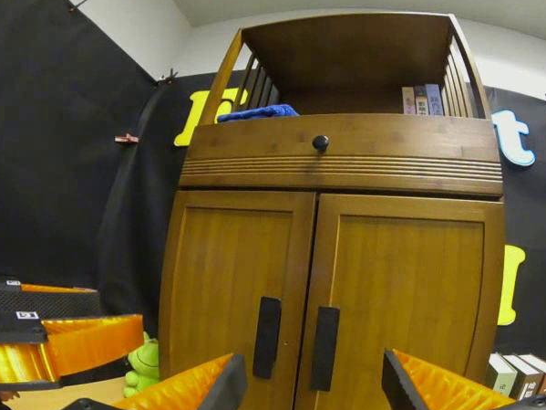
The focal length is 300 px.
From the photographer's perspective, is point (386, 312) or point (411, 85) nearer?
point (386, 312)

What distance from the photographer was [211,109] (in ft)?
2.129

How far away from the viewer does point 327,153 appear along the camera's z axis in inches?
18.30

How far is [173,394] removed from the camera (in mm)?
94

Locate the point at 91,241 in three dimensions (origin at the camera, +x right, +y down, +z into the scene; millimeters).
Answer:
(-713, 145, 973)

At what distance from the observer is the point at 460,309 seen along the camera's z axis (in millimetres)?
316

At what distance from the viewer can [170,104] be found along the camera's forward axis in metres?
1.247

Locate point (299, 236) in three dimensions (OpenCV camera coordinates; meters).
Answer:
(0.040, 0.056, 0.445)

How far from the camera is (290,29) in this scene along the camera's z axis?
71.5 cm

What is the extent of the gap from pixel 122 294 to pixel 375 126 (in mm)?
1114

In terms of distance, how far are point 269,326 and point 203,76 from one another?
1.297 metres

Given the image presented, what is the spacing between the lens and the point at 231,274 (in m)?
0.469

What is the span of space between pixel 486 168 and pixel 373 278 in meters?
0.259

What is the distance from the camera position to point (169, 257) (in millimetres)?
514

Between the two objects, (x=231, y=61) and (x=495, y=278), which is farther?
(x=231, y=61)

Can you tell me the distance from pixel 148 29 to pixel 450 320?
7.529 ft

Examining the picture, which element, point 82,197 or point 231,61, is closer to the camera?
point 231,61
